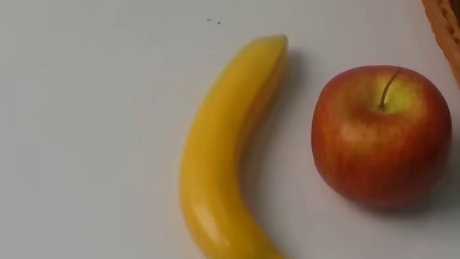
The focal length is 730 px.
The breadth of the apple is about 7.6cm.
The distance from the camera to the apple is 39.0cm.
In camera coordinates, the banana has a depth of 42.4cm.
